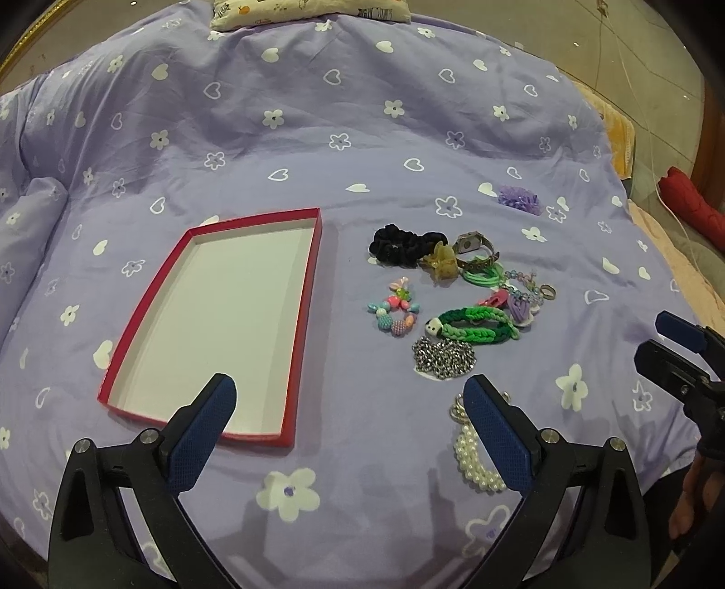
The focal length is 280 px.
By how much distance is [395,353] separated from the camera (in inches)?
9.36

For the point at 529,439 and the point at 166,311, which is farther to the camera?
the point at 166,311

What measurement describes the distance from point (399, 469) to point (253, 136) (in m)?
0.562

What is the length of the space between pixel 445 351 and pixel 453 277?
0.102 metres

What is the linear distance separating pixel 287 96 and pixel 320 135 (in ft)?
0.368

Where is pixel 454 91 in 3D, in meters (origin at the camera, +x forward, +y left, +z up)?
(0.441, -0.220, 0.436)

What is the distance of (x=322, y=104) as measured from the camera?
46.3 cm

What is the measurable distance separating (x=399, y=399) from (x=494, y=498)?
10.9 cm

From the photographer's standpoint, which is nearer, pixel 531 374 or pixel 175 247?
pixel 531 374

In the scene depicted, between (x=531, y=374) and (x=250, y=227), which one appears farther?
(x=250, y=227)

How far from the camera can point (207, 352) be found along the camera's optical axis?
0.807ft

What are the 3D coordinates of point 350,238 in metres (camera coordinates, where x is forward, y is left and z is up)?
(0.350, -0.001, 0.075)

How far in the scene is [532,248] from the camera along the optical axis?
32.7 cm

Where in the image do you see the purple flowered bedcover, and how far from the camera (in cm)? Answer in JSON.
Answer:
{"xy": [317, 136], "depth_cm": 47.9}

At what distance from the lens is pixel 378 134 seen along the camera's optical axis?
49.2 centimetres

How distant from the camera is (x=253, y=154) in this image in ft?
1.523

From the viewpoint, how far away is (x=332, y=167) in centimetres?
45.2

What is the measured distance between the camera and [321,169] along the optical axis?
44.8 cm
